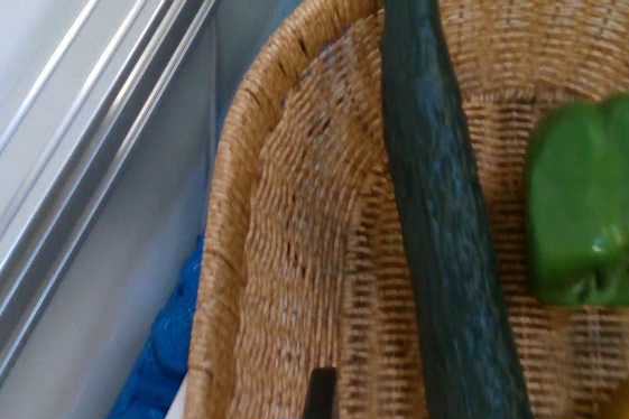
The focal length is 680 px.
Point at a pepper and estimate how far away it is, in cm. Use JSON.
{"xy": [613, 203], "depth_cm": 25.1}
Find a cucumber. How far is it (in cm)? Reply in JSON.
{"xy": [454, 268], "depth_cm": 25.4}
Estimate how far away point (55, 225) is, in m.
0.39
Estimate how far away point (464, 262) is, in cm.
25.4
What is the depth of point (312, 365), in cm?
29.3
